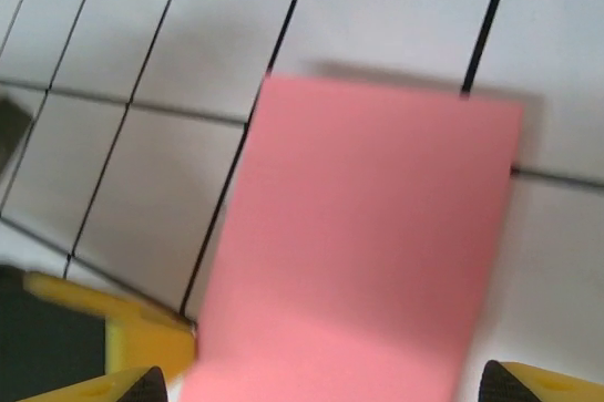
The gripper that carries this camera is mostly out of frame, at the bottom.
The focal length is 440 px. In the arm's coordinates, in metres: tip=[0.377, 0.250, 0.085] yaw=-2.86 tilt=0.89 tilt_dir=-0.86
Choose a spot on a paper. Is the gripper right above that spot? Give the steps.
Paper: at (356, 250)
Where the gripper would land: (415, 380)
Gap right in the picture ≈ -0.016 m
Gap up in the picture ≈ 0.047 m
Picture right, in the arm's axes = (cos(yaw), sin(yaw)) = (cos(-2.86), sin(-2.86)) = (-0.961, -0.278)
Picture up, in the arm's axes = (-sin(yaw), cos(yaw)) = (0.278, -0.961)
Move = gap right × picture right + gap up × picture up = -0.016 × (-0.961, -0.278) + 0.047 × (0.278, -0.961) = (0.028, -0.041) m
Target = tip + move = (0.377, 0.250) + (0.028, -0.041) = (0.405, 0.209) m
Distance to move = √(0.028² + (-0.041)²) = 0.050 m
Lined up (within 0.02 m)? 0.050 ≥ 0.02, so no
